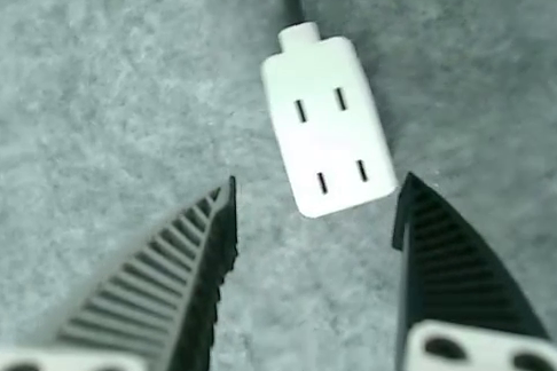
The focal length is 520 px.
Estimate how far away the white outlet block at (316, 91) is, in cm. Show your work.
Physical size ≈ 5.4 cm
Edge pixels: (297, 26), (351, 207)
Size in the image = sqrt((351 - 297)^2 + (207 - 26)^2) = 189 px
Depth = focal length * physical size / size in the image = 520 * 5.4 / 189 = 14.9 cm
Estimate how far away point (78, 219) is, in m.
0.19
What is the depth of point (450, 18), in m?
0.16
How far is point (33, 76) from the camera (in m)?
0.18
